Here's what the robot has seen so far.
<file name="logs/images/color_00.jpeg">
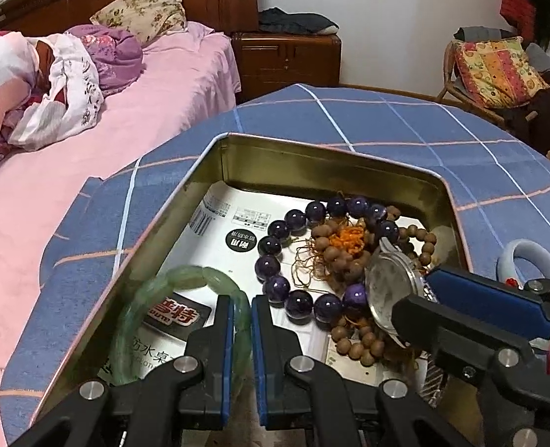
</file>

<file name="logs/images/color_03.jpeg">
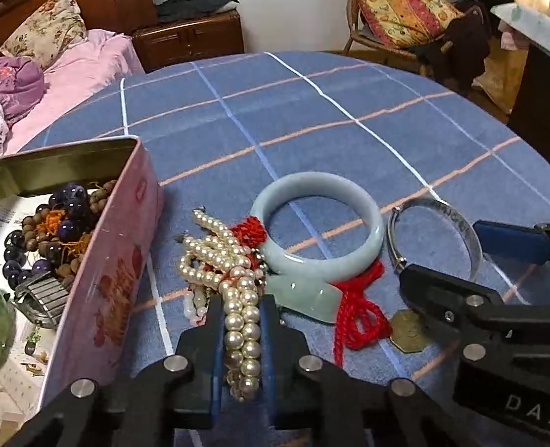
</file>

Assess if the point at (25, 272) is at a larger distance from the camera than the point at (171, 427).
Yes.

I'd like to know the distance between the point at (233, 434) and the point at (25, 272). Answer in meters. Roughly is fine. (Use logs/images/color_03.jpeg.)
Close to 0.14 metres.

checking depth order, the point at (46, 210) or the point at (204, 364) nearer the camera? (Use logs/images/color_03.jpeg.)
The point at (204, 364) is nearer.

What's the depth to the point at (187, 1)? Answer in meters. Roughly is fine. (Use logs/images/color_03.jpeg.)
Depth: 1.31 metres.

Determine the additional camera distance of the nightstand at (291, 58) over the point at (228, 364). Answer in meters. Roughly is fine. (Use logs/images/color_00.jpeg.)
Around 1.27 metres deeper.

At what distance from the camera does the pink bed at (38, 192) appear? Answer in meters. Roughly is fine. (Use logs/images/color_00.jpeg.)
0.44 metres, roughly.

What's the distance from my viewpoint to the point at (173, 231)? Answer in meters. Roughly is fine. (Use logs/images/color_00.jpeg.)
I'd estimate 0.15 metres.

